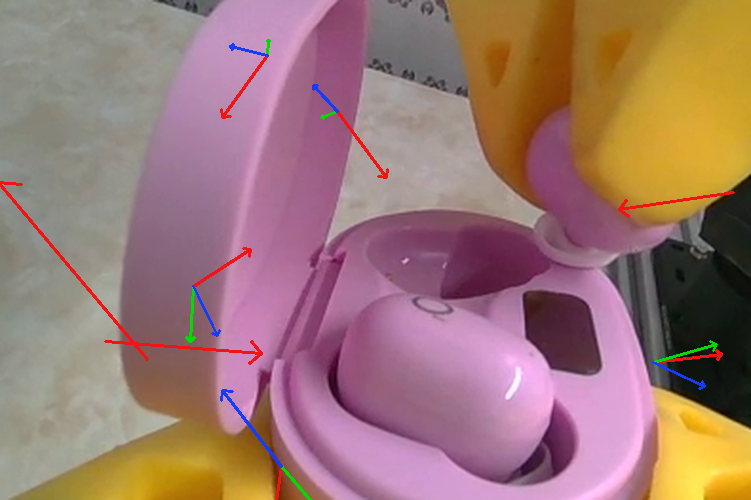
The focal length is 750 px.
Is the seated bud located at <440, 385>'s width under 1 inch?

Yes.

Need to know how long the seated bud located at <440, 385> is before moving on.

0.8 inches.

